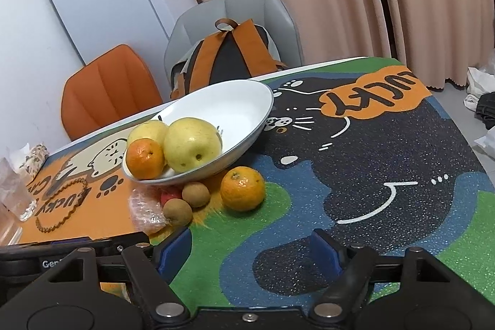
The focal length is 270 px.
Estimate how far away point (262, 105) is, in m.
0.31
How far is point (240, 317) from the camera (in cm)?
5.6
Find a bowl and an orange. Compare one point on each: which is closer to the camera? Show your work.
Bowl: pixel (238, 105), depth ≈ 35.7 cm
Orange: pixel (242, 189), depth ≈ 21.7 cm
Depths: 21.7 < 35.7
Answer: orange
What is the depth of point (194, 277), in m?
0.20
